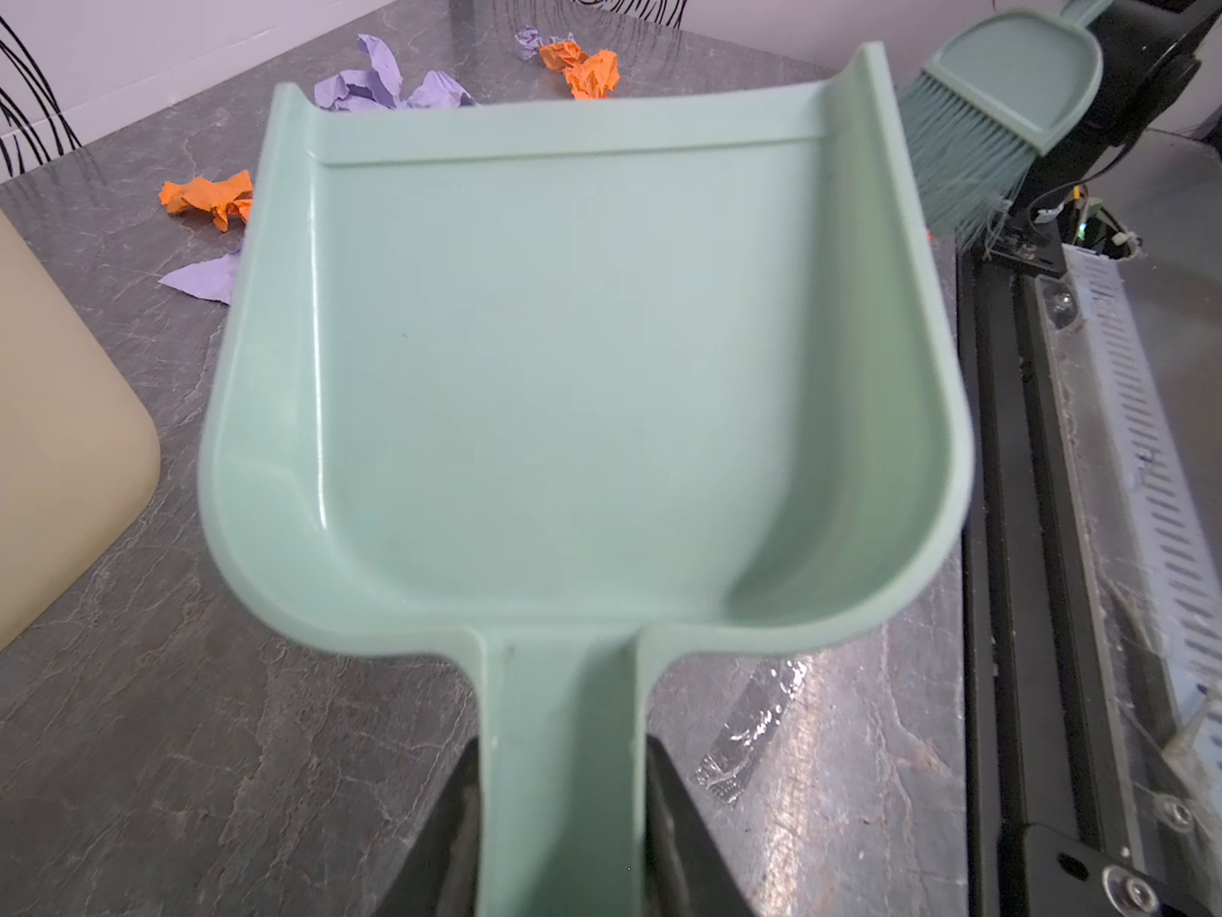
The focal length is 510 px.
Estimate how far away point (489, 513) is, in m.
0.12
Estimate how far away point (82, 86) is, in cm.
45.4
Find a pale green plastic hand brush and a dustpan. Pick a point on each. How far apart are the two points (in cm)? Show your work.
Pale green plastic hand brush: at (1002, 93), depth ≈ 33.2 cm
Dustpan: at (589, 422), depth ≈ 11.9 cm
Gap in the image plane ≈ 35.1 cm
Depth gap = 33.2 − 11.9 = 21.3 cm
Straight-line distance = √(gap in the image plane² + depth gap²) = √(35.1² + 21.3²) = 41.1 cm
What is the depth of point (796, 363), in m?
0.12
